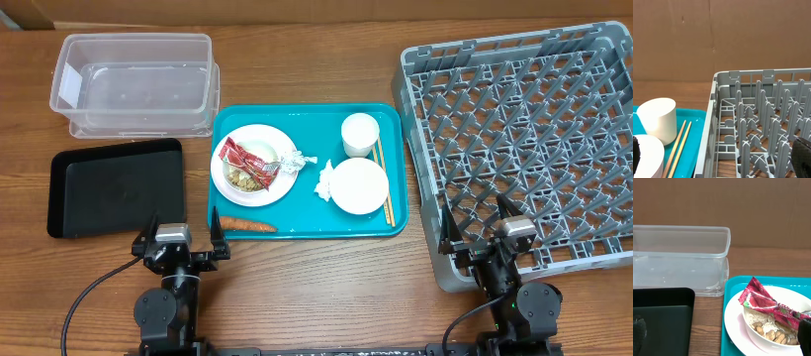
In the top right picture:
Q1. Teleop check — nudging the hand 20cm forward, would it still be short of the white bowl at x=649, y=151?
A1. nope

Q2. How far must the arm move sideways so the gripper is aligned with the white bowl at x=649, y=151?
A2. About 120mm left, I think.

